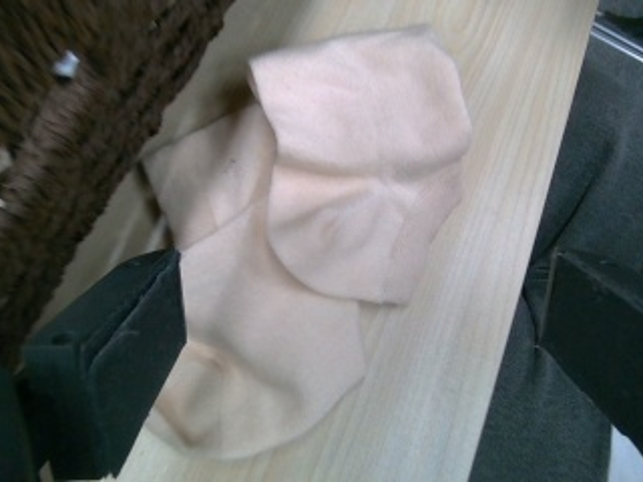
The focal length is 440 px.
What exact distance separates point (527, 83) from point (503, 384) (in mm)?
177

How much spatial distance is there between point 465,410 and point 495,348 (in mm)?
30

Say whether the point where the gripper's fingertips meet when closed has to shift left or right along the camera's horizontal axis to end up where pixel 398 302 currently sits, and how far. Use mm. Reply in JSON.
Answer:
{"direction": "right", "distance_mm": 23}

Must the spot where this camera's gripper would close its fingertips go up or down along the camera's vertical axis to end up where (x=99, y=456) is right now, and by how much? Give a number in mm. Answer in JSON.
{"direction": "down", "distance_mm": 24}

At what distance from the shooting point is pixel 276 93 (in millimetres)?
174

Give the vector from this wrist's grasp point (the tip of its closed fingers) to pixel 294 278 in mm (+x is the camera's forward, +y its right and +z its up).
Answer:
(65, -21, -8)

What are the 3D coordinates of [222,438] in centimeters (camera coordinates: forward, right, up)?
(16.0, -3.7, -7.3)

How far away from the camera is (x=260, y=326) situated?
0.171m

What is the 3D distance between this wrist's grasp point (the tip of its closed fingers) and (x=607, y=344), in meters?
0.056

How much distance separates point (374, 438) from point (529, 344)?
0.159m

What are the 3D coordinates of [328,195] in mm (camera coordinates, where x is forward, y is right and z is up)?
(188, 3, 19)

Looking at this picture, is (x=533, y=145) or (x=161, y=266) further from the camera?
(x=533, y=145)

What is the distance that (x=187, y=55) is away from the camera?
16.8 cm

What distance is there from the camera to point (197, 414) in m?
0.160

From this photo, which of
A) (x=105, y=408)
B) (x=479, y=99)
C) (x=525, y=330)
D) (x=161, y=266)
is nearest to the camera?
(x=105, y=408)

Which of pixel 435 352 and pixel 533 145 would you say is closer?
pixel 435 352

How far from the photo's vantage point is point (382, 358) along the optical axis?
18.0cm

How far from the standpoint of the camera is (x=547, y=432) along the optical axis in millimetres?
263

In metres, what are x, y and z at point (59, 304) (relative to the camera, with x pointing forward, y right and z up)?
(0.155, -0.094, -0.023)

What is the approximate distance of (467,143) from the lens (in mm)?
206

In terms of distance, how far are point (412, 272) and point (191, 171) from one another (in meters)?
0.102

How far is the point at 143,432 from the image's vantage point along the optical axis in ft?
0.507

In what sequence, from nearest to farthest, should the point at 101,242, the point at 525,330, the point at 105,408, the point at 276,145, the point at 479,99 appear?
the point at 105,408, the point at 101,242, the point at 276,145, the point at 479,99, the point at 525,330

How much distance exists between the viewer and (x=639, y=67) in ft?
3.485

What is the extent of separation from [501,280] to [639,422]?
134 mm

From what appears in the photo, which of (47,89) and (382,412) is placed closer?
(47,89)

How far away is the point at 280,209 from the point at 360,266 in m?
0.041
